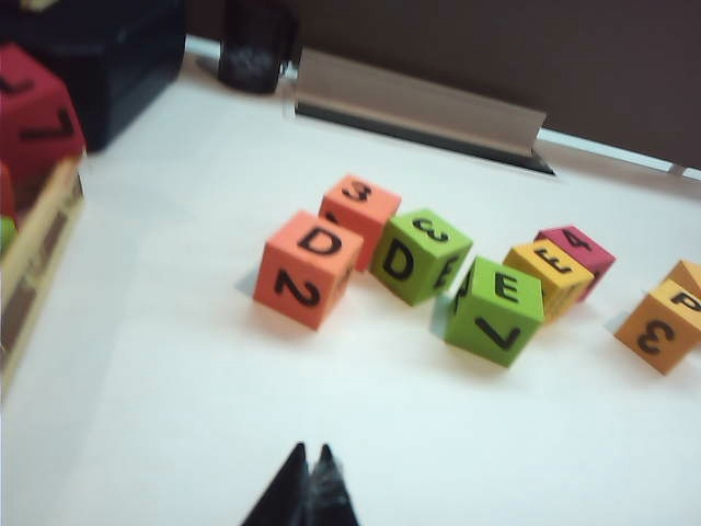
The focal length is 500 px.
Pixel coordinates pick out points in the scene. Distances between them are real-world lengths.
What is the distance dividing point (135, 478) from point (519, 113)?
0.690 metres

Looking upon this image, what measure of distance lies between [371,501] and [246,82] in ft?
1.714

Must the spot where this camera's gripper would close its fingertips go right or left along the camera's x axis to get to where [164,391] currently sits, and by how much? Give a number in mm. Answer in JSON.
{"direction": "left", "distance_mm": 93}

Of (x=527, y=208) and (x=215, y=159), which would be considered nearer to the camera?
(x=215, y=159)

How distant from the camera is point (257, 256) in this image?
37.3 cm

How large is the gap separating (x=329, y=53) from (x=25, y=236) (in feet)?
1.714

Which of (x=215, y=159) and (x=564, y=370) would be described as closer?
(x=564, y=370)

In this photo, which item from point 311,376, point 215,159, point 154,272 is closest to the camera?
point 311,376

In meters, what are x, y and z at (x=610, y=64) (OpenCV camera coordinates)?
(0.369, -0.295, 0.736)

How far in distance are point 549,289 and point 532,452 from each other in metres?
0.124

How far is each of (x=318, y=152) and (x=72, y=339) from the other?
0.337 m

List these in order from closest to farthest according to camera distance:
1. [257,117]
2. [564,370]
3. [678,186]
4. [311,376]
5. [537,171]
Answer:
[311,376], [564,370], [257,117], [537,171], [678,186]

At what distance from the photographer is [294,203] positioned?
0.448 metres

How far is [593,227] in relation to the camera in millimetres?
599

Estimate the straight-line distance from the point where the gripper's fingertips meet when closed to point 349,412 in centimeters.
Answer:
19.7

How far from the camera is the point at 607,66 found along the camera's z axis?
737 mm

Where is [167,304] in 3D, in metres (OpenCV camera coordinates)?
(-0.120, 0.025, 0.311)

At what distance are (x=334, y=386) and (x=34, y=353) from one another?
0.526 feet

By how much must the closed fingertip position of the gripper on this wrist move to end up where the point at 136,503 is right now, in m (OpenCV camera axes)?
(-0.087, 0.066, 0.121)

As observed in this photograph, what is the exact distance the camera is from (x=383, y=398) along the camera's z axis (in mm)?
302

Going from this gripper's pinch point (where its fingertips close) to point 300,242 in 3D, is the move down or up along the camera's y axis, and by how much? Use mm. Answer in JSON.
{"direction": "up", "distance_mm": 52}

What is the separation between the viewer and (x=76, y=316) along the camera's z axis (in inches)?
11.18

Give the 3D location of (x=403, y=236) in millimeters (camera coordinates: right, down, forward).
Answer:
(32, -21, 365)

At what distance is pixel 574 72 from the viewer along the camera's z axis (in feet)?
2.424

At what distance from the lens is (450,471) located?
27.5 cm

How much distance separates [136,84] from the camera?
1.468 feet

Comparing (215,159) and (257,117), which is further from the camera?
(257,117)
